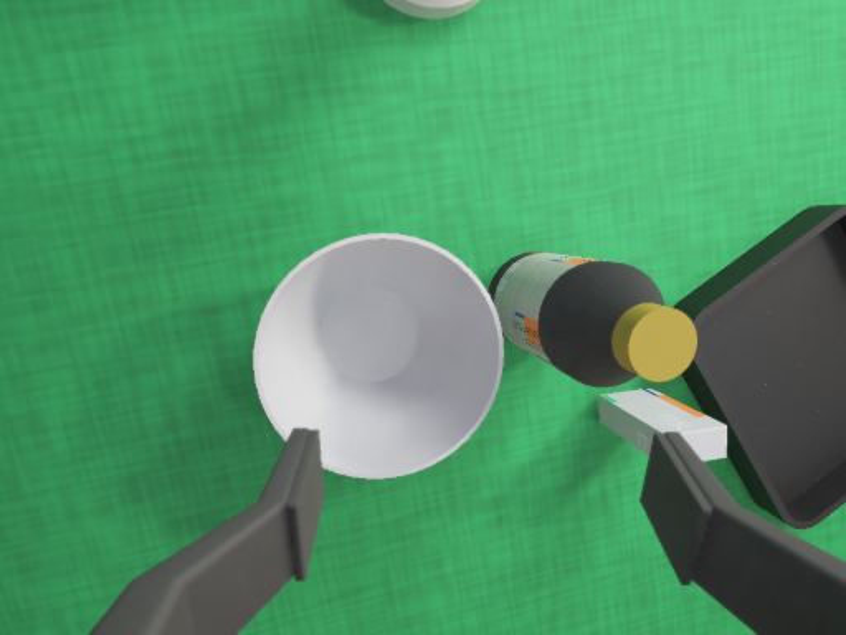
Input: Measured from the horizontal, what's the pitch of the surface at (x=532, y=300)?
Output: 90 deg
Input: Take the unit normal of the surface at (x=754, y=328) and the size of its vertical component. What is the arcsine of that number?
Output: 90 deg
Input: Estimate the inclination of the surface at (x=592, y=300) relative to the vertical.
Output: 31 deg
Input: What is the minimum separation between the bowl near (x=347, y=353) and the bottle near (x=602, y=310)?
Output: 1.3 centimeters
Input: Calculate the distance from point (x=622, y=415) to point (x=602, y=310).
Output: 13.4 centimeters
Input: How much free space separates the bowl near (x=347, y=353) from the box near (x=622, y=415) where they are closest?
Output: 9.7 centimeters
